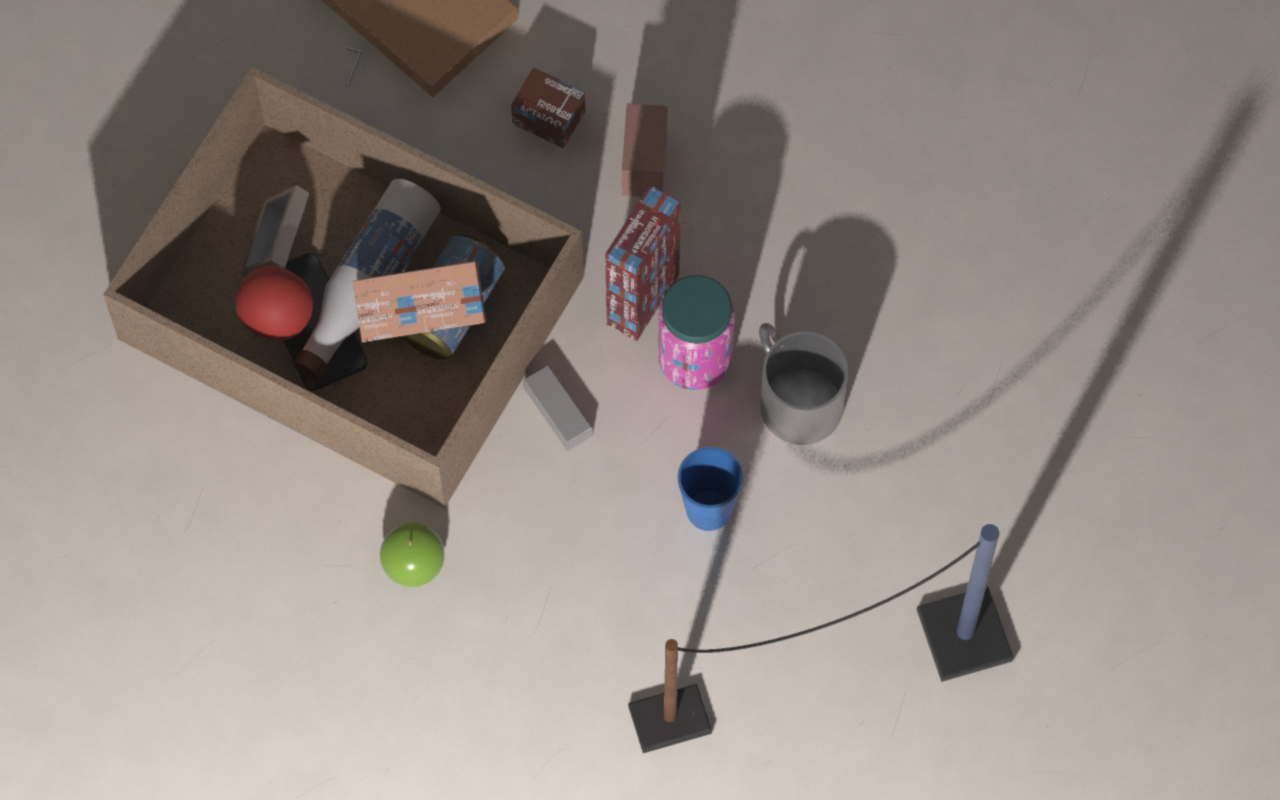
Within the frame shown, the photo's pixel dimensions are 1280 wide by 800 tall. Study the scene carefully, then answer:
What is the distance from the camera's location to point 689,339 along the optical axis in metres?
3.896

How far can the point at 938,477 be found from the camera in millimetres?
3983

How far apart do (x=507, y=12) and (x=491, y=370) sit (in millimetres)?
471

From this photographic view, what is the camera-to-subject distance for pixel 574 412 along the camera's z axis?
156.84 inches

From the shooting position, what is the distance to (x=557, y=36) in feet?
13.705

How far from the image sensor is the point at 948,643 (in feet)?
12.792

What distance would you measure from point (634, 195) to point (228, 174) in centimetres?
43.8

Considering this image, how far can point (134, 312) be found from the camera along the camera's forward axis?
393.0 centimetres

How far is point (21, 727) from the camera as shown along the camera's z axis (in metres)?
3.881

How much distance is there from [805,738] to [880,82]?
75.2cm

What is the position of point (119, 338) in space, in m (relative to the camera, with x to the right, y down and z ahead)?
(-0.553, -0.065, 4.036)

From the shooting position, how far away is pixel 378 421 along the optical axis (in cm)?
400.4

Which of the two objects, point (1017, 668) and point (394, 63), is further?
point (394, 63)

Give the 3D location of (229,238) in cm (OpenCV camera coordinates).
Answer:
(-44.1, -17.3, 408.3)

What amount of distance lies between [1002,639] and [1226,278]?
0.485 m
